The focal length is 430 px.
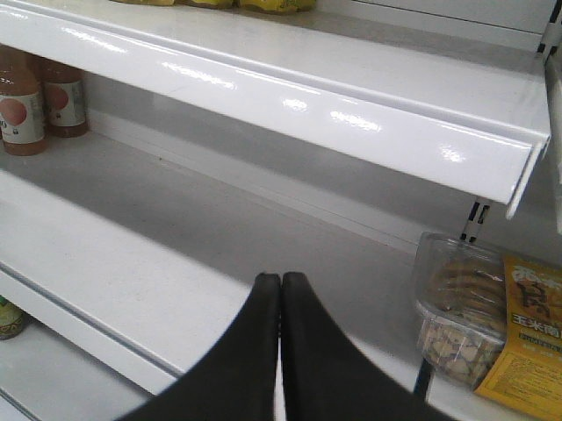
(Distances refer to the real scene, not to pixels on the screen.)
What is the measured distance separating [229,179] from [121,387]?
14.82 inches

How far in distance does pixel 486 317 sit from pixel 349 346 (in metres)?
0.381

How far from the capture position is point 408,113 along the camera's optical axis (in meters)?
0.215

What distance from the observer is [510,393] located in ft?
1.290

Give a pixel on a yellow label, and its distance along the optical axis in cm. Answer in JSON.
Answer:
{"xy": [532, 338], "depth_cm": 38.4}

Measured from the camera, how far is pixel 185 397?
63mm

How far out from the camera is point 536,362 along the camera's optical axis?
0.363m

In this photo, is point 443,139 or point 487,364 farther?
point 487,364

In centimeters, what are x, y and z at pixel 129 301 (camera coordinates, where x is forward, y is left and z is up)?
(49.7, 17.5, -11.8)

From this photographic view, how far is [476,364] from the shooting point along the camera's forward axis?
1.310 ft

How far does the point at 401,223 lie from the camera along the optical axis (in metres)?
0.624

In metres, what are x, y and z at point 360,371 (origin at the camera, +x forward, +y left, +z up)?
(0.072, -0.013, -0.029)

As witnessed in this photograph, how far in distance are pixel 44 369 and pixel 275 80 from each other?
2.359ft

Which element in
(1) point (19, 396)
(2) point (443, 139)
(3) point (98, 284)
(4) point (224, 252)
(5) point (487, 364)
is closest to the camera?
(2) point (443, 139)

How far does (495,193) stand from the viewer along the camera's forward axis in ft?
0.662

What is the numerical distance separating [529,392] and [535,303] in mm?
92

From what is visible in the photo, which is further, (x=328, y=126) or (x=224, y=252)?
(x=224, y=252)

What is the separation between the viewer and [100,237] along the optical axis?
590 mm
